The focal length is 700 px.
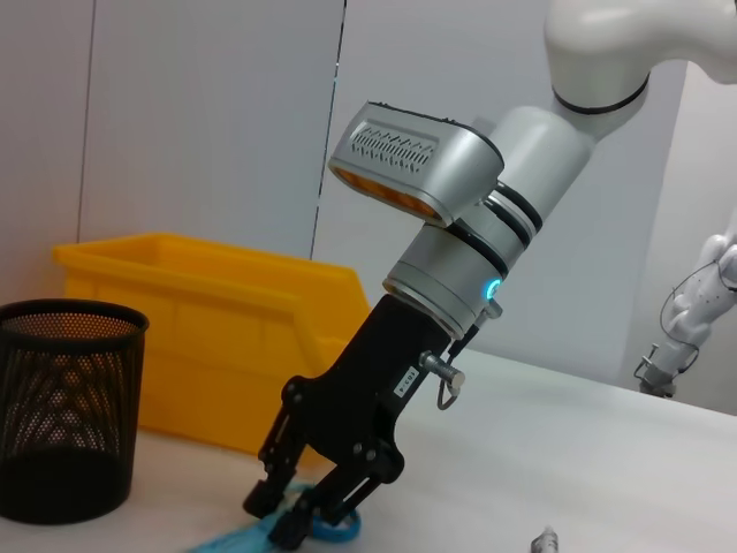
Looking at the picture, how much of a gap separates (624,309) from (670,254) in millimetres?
1702

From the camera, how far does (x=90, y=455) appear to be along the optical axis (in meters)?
0.38

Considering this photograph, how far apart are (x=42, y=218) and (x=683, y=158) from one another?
2.22 m

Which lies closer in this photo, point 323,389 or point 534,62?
point 323,389

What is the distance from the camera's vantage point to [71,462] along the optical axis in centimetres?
37.7

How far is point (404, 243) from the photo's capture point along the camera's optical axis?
88.4 centimetres

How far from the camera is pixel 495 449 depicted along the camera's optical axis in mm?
563

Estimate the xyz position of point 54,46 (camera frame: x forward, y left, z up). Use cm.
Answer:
(49.4, 21.3, 16.3)

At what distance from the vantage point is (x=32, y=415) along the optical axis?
1.208 ft

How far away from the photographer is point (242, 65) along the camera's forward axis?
0.71 metres

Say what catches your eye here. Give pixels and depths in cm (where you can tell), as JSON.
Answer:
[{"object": "light blue scissors", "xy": [244, 539]}, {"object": "pen", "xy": [541, 539]}, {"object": "desk", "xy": [576, 462], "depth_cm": 56.3}]

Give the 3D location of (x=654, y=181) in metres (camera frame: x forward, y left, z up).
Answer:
(0.777, -0.323, 0.108)

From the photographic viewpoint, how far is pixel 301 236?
2.957 ft

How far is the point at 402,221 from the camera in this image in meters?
0.88

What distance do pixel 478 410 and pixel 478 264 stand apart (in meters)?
0.30

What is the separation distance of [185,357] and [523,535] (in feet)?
0.81

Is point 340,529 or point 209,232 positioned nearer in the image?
point 340,529
